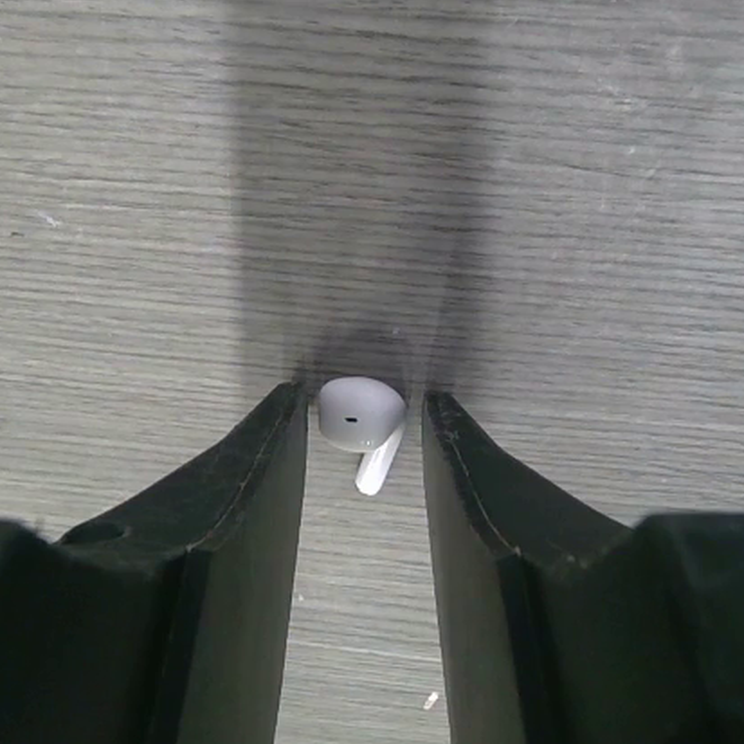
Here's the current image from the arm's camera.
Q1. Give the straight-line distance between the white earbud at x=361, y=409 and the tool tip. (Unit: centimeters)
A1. 0.5 cm

